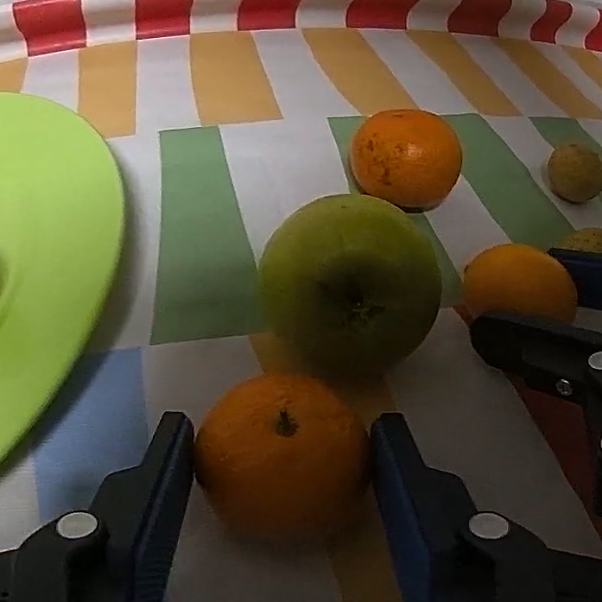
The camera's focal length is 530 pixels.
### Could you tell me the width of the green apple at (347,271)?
0.047 m

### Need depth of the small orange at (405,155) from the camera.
0.179 m

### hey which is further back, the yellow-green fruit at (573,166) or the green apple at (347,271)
the yellow-green fruit

